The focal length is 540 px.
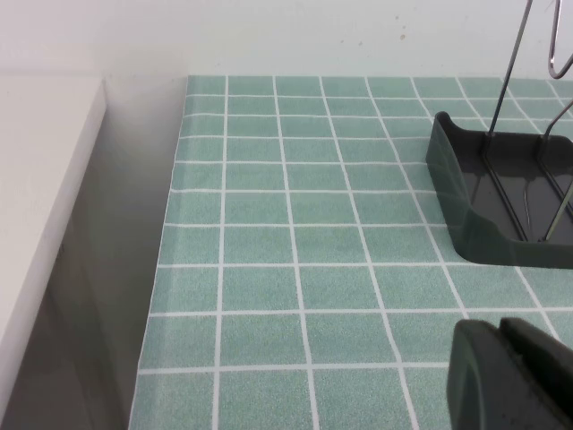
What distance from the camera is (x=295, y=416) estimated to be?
0.27 metres

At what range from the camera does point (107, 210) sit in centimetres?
64.3

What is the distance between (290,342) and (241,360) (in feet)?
0.10

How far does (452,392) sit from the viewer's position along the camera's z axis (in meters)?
0.11

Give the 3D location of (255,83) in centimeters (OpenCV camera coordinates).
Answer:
(-2.8, -14.0, 54.7)

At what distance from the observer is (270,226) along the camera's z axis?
1.257ft

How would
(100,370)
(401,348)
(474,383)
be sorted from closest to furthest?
(474,383) → (401,348) → (100,370)

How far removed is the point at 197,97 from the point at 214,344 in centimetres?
29.0

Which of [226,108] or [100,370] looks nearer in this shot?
[226,108]

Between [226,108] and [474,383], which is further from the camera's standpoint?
[226,108]

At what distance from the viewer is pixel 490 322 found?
32.9 cm

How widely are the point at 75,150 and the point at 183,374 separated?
0.818 ft

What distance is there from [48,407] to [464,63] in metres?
0.75

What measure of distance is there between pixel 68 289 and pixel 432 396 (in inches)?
21.00

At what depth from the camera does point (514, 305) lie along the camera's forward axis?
0.34 meters

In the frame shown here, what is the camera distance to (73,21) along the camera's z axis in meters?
0.51

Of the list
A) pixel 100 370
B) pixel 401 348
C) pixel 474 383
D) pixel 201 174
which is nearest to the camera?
pixel 474 383

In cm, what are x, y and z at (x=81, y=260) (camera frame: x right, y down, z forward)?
(-25.5, 4.8, 68.7)

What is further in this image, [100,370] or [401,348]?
[100,370]

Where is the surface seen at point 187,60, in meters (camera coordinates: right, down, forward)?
(-0.095, -0.161, 0.541)

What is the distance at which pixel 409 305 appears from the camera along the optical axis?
334 mm

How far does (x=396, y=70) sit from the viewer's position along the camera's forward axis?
1.863 feet

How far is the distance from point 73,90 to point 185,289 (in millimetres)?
292
